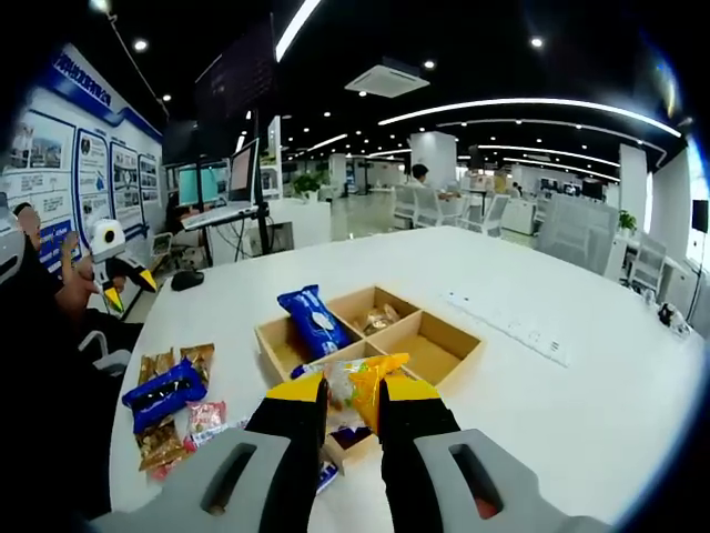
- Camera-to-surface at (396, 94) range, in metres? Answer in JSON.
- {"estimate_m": 2.84}
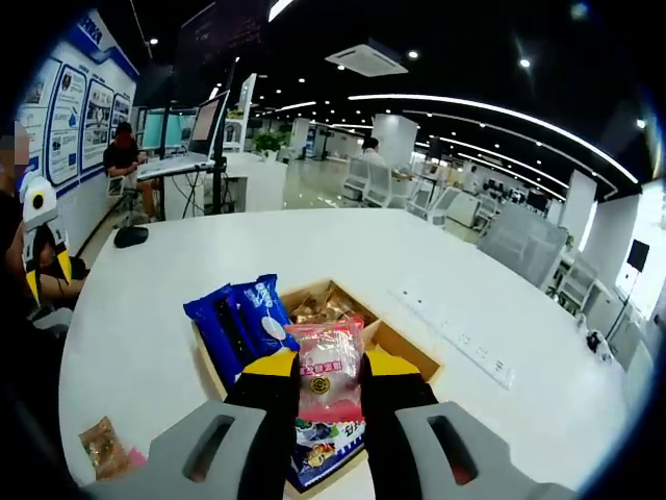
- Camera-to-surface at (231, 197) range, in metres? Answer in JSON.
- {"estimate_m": 2.08}
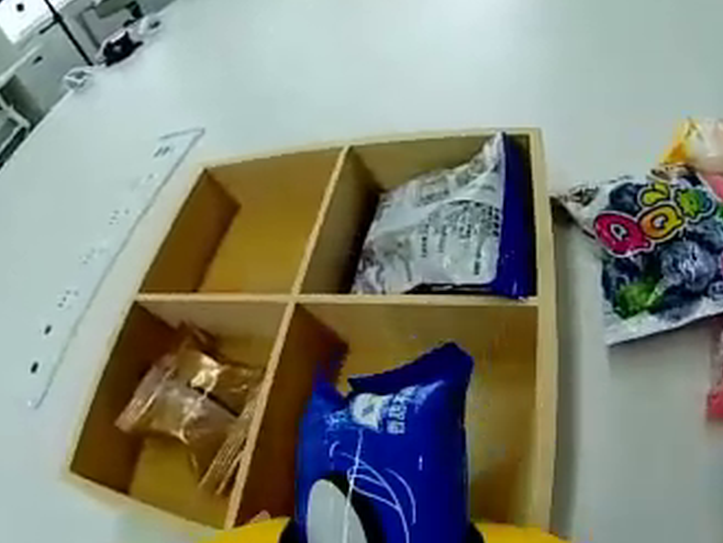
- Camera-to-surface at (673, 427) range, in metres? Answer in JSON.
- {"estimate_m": 0.15}
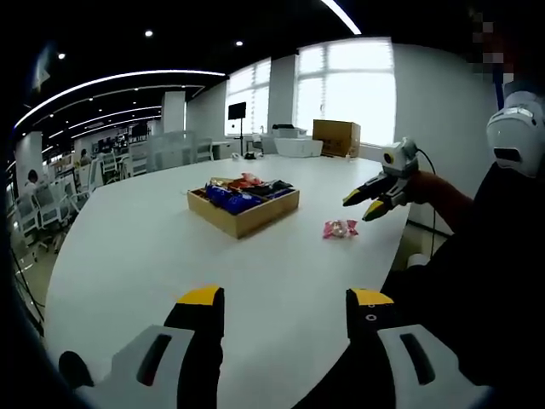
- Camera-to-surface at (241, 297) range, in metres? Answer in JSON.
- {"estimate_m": 0.19}
